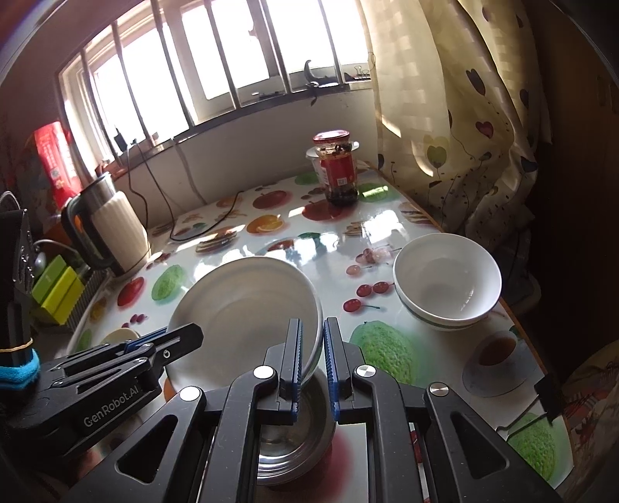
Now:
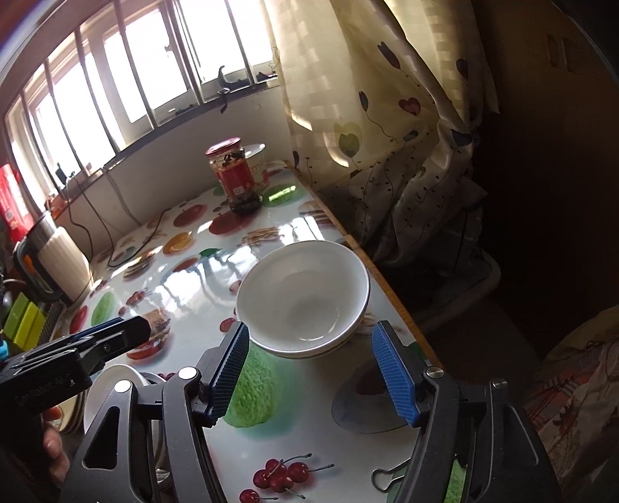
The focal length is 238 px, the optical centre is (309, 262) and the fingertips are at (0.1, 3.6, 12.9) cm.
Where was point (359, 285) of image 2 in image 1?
[492, 274]
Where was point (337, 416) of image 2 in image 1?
[466, 383]
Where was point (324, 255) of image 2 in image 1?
[462, 248]
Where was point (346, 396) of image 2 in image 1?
[472, 366]
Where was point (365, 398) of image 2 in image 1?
[485, 368]
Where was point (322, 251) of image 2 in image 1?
[458, 244]
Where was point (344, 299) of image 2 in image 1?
[475, 286]
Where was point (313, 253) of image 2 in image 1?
[452, 244]
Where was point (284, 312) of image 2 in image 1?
[426, 290]
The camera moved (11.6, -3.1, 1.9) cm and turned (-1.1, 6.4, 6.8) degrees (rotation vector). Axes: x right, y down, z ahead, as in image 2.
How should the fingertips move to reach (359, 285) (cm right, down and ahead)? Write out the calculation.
In image 1: (492, 274)
Lens distortion: too large to triangulate
Estimated depth ≈ 18.5 cm
Right of the camera = (x - centre x) * depth / focal length = (359 - 309) * 18.5 / 238 = 3.9 cm
Down from the camera = (y - centre y) * depth / focal length = (285 - 262) * 18.5 / 238 = 1.8 cm
From the fingertips = (right, down, depth) - fingertips = (3.9, 1.8, 18.5) - (0.1, 3.6, 12.9) = (3.8, -1.8, 5.6) cm
Between the fingers? no
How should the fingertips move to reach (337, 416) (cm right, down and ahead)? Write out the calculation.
In image 1: (466, 383)
Lens distortion: too large to triangulate
Estimated depth ≈ 16.1 cm
Right of the camera ≈ 2.2 cm
Down from the camera ≈ 12.3 cm
From the fingertips = (right, down, depth) - fingertips = (2.2, 12.3, 16.1) - (0.1, 3.6, 12.9) = (2.1, 8.7, 3.2) cm
Between the fingers? no
